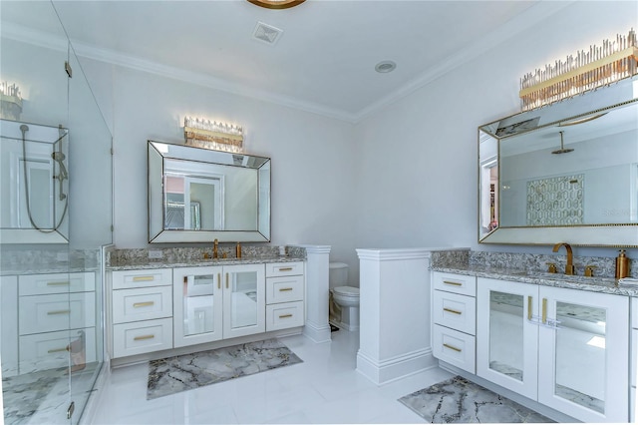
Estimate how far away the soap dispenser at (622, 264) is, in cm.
174.3
